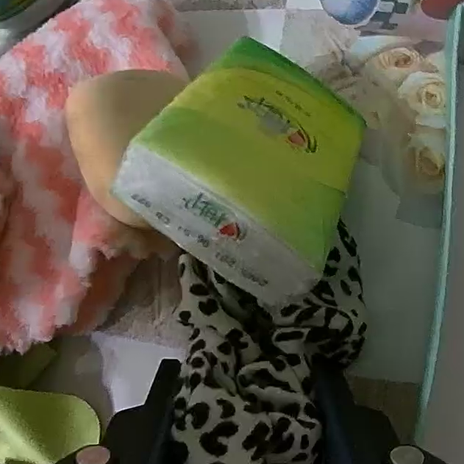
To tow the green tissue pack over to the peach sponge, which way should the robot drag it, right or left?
left
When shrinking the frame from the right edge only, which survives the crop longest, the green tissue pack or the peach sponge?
the peach sponge
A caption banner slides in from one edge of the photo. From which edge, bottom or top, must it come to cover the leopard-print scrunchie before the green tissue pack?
bottom
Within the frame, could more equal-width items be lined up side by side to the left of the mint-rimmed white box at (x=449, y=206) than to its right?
yes
